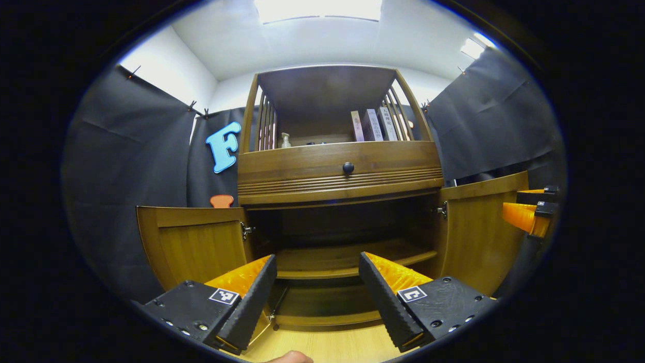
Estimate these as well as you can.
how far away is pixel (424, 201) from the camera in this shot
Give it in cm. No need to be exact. 45 centimeters
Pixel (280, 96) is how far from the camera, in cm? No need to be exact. 66 centimeters
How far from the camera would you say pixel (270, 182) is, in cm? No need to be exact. 36 centimeters
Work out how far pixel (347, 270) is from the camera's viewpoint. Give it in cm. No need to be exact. 36 centimeters
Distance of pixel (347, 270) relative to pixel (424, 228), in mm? 289 millimeters
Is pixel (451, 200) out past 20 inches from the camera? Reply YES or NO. NO
